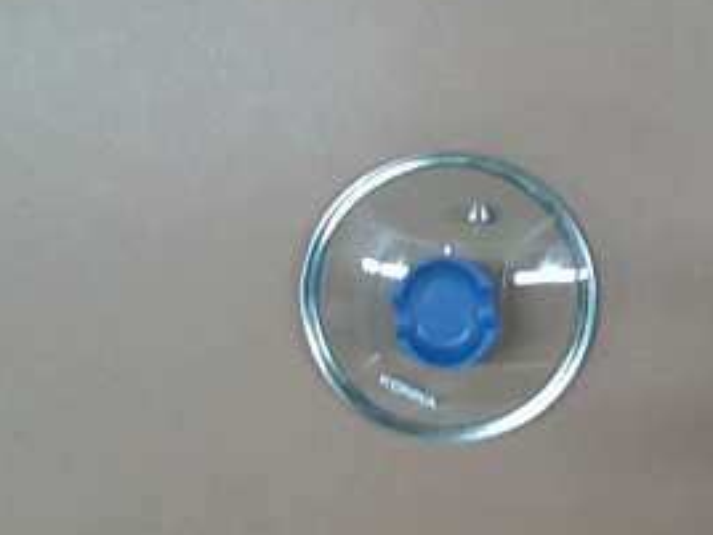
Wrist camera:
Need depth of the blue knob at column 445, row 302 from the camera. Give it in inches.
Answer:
around 22.0 inches
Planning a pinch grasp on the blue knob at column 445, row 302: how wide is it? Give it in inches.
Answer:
around 2.2 inches
